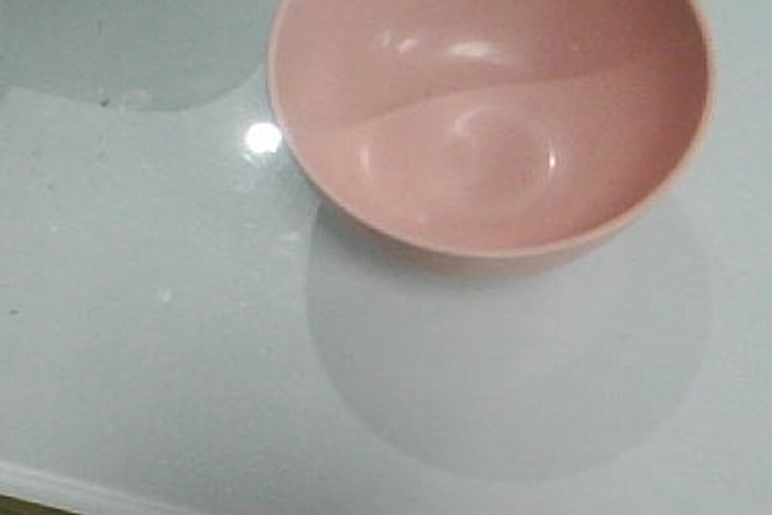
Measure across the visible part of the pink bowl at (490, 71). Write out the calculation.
Real size ≈ 13.3 cm
Edges: (270, 81), (711, 81)
Size in pixels = 711 - 270 = 441 px
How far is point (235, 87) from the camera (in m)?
0.377
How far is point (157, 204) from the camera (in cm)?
36.0
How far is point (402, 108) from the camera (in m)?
0.355
